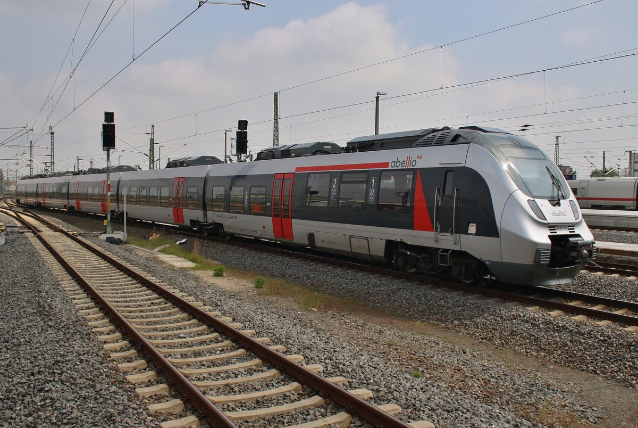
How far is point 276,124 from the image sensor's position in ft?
85.4

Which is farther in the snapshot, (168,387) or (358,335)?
(358,335)

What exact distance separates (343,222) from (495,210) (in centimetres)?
450

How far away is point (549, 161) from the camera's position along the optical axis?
9.98 m

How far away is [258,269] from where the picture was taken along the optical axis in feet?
47.0

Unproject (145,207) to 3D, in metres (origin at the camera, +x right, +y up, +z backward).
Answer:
(-9.14, 0.32, -25.75)

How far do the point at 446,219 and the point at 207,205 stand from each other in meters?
12.3

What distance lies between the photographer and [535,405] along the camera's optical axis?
208 inches

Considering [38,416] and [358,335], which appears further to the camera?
[358,335]

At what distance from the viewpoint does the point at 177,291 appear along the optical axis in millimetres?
10164

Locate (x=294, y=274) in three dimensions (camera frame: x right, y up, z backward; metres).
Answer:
(-0.66, -1.62, -13.00)

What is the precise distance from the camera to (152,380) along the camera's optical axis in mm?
5344

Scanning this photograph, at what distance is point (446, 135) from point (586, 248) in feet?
11.5

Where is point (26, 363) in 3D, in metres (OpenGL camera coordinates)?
(-3.40, -1.74, -5.68)

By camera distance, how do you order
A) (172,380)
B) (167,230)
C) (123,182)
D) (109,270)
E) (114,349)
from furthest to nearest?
1. (123,182)
2. (167,230)
3. (109,270)
4. (114,349)
5. (172,380)

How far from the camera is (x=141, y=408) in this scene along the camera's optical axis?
459 cm

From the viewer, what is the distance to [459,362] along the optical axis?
6.50m

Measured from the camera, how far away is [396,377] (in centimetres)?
552

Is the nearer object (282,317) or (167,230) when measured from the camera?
(282,317)

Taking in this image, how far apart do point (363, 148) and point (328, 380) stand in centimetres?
854

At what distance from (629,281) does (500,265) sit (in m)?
3.37

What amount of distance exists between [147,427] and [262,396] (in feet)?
3.78

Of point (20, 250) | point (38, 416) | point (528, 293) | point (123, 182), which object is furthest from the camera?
point (123, 182)
